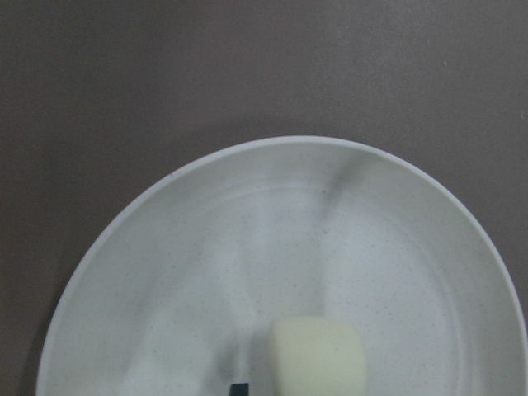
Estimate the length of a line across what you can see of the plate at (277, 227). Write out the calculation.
Physical span ≈ 17.9 cm
Edge pixels: (78, 266), (504, 266)
Span in the image = 504 - 78 = 426 px
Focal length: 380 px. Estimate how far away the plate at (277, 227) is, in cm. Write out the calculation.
Distance = focal length · physical span / span in the image = 380 · 17.9 / 426 = 16.0 cm
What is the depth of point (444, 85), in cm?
19.9
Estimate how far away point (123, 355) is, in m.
0.157
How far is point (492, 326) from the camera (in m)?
0.174
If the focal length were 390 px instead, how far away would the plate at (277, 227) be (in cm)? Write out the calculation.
Distance = focal length · physical span / span in the image = 390 · 17.9 / 426 = 16.4 cm
